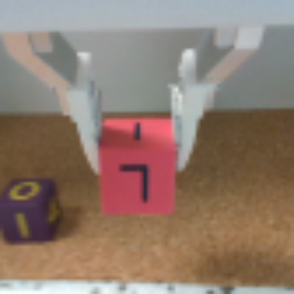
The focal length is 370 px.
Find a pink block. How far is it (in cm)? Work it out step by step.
Position in the image: (138, 159)
Endpoints: (103, 166), (173, 166)
Size in the image = 173 - 103 = 70 px
True size: about 3.2 cm
Depth = focal length * true size / size in the image = 370 * 3.2 / 70 = 16.9 cm
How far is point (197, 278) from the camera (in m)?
0.23
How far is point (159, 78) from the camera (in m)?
0.46
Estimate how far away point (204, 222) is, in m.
0.27
